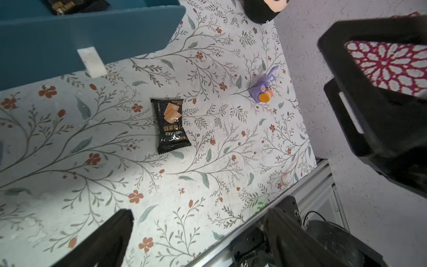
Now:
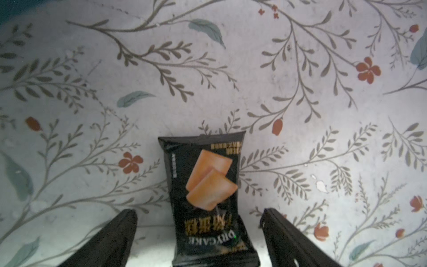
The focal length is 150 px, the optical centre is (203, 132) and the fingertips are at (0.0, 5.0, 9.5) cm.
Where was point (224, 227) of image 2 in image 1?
[177, 127]
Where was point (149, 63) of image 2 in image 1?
[145, 71]
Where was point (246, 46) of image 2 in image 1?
[182, 71]
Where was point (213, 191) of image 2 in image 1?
[173, 116]
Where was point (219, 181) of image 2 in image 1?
[175, 112]
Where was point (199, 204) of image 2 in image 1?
[168, 120]
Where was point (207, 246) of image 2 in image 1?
[172, 136]
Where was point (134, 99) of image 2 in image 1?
[139, 83]
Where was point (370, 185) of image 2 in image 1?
[227, 125]
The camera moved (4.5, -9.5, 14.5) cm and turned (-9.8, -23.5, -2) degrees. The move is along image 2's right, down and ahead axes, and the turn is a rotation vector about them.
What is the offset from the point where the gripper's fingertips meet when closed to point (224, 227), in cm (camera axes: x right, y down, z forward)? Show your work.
Match in image 1: (177, 127)
Lens distortion: small, but non-square pixels can throw off triangulation
Depth by eye ≈ 8.2 cm
Right of the camera ≈ 1.2 cm
Down from the camera ≈ 4.9 cm
Offset = (right, down, depth) − fingertips = (1.2, 4.9, 8.2) − (0.0, 5.0, 9.5) = (1.2, -0.1, -1.3) cm
Between the fingers? yes
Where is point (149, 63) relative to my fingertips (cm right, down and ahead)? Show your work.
Match in image 1: (145, 71)
Lens distortion: small
Corrected for the turn = (145, 71) rotated by (9.8, 23.5, 2) degrees = (210, 43)
Parallax in x = 210 − 149 = 61 px
Pixels from centre = 210 − 203 = 7 px
Depth = (focal length × move right − pixels from centre × move ahead) ÷ parallax = (150 × 4.5 − 7 × 14.5) ÷ 61 = (675 − 101.5) ÷ 61 = 573.5 ÷ 61 = 9.4 cm
Right of the camera ≈ -3.4 cm
Down from the camera ≈ -4.0 cm
Offset = (right, down, depth) − fingertips = (-3.4, -4.0, 9.4) − (0.0, 5.0, 9.5) = (-3.4, -9.0, -0.1) cm
Between the fingers? no
